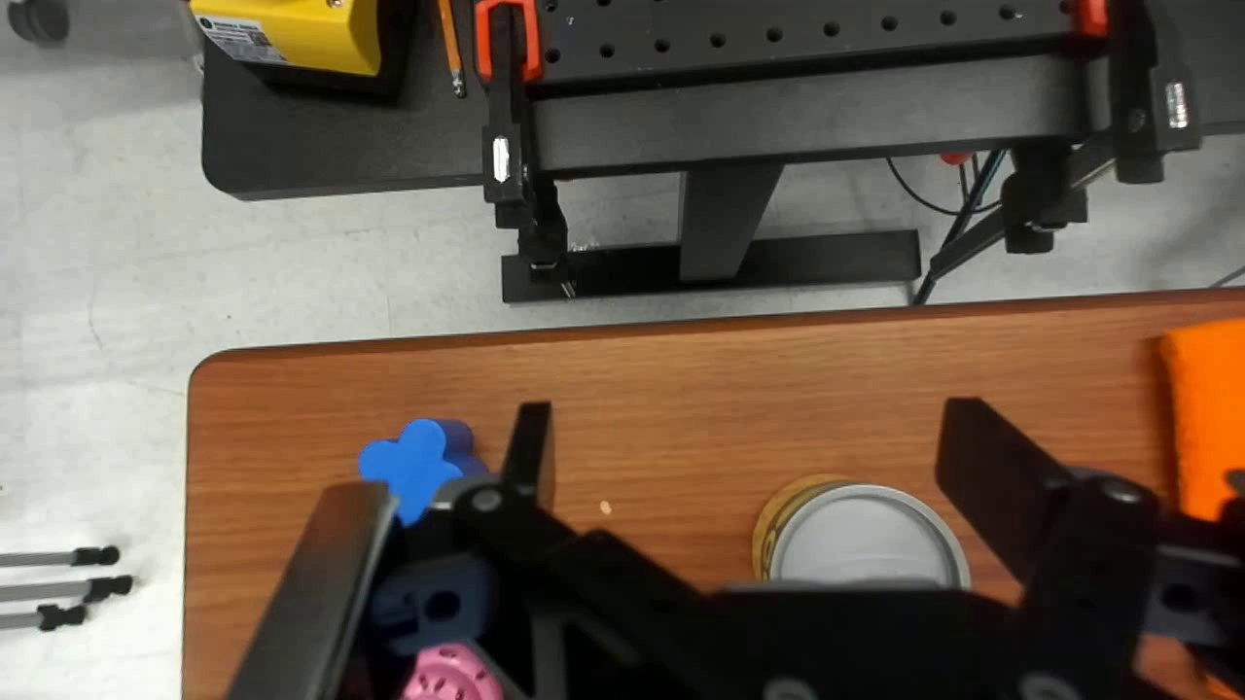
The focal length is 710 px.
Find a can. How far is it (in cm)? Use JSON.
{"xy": [860, 535], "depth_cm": 26.8}
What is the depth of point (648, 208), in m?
1.106
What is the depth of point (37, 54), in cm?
114.0
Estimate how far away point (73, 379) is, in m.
1.093
